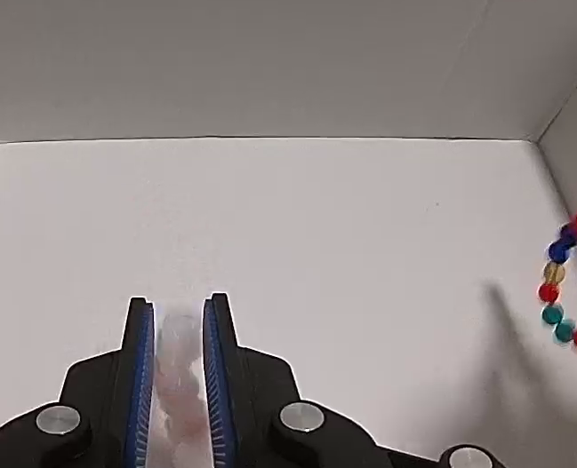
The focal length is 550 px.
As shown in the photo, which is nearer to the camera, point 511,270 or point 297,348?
point 297,348

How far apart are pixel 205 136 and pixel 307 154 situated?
0.166 feet

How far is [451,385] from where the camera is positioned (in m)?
0.224

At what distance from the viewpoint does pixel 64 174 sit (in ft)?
0.752

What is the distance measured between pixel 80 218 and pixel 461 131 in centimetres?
20.8

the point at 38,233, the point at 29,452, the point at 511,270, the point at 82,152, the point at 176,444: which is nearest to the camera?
the point at 29,452

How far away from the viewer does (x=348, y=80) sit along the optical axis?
0.242 meters

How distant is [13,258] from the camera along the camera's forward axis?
0.204 meters

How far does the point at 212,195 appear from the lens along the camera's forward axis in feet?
0.798

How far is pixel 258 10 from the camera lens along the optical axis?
0.649 ft

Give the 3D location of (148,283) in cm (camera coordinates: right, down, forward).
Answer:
(-5.6, 2.0, 21.5)

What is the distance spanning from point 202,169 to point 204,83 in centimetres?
4.1

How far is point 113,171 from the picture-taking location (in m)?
0.236

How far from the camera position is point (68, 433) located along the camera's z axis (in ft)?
0.223

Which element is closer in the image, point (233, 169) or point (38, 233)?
point (38, 233)

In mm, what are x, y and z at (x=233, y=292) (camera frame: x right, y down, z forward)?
(-22, 24, 222)

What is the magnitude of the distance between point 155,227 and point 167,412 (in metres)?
0.080
